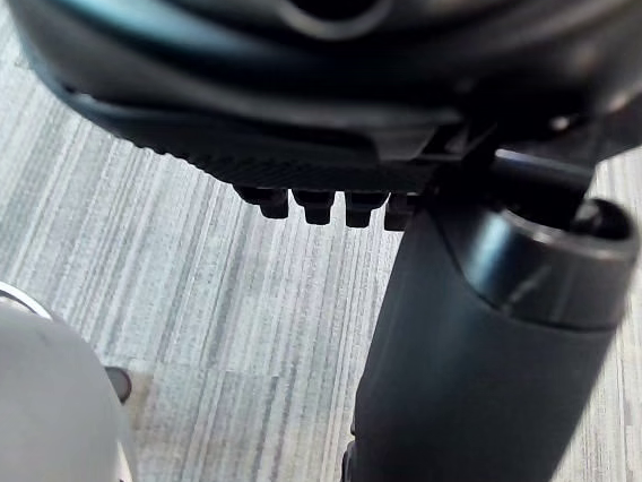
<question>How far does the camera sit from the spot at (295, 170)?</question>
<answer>66 mm</answer>
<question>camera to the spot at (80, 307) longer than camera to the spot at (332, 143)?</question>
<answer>Yes</answer>
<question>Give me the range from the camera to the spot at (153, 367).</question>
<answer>484 mm</answer>
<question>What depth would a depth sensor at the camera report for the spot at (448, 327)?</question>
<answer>49 mm</answer>
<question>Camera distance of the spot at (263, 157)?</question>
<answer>62 mm</answer>
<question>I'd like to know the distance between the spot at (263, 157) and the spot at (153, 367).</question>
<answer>516 mm</answer>
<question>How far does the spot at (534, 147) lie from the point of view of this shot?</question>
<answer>46 mm</answer>
